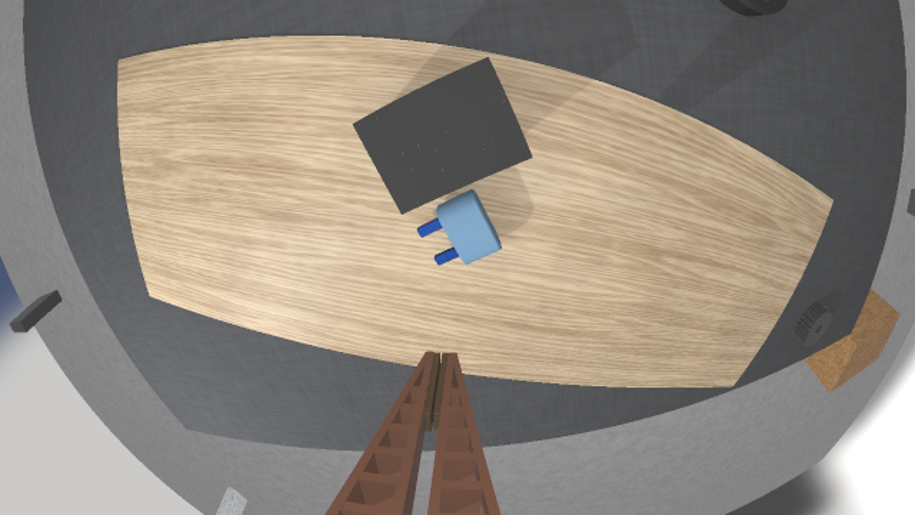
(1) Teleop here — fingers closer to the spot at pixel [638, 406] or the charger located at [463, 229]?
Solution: The charger located at [463, 229] sits closer.
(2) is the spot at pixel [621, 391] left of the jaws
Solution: no
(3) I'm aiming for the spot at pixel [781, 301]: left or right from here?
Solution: Right!
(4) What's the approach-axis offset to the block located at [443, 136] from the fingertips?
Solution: That'd be 0.028 m.
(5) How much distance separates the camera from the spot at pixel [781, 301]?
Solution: The spot at pixel [781, 301] sits about 0.245 m away.
